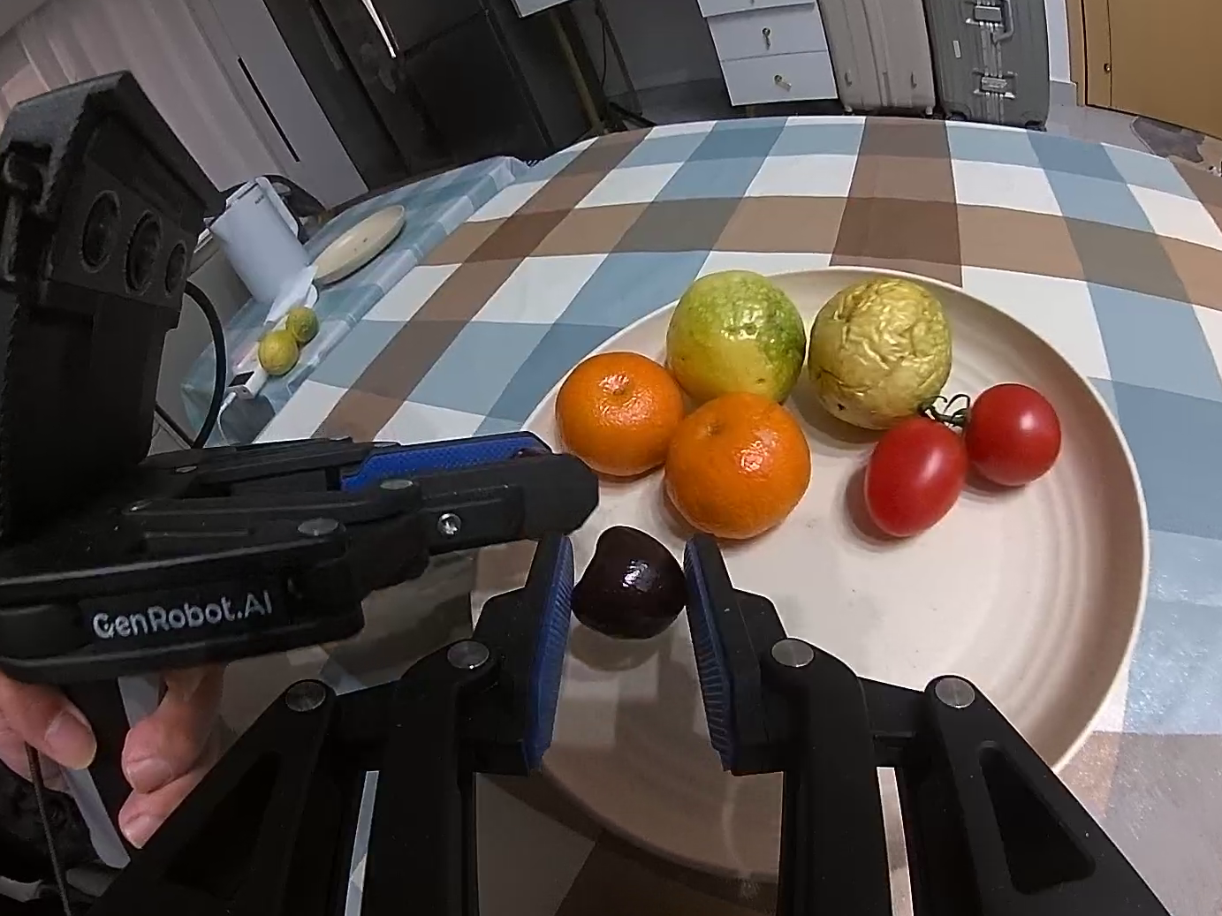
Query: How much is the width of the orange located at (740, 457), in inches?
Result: 1.6in
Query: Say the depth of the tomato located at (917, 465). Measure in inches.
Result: 5.2in
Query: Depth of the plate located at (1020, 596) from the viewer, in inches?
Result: 4.6in
